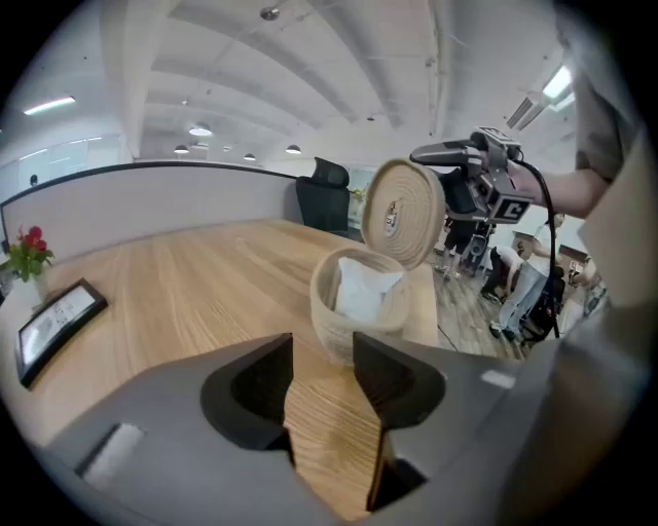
How far is the spot at pixel (296,335) from where the picture was taken in cm? Round it. Return JSON.
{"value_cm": 19}
From this vantage point, how far off is the spot at pixel (236,251) in cm? Round it. Return JSON.
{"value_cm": 39}
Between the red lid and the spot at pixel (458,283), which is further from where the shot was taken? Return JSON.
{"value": null}
the depth at the lid in cm? Round it. Return JSON.
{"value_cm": 22}
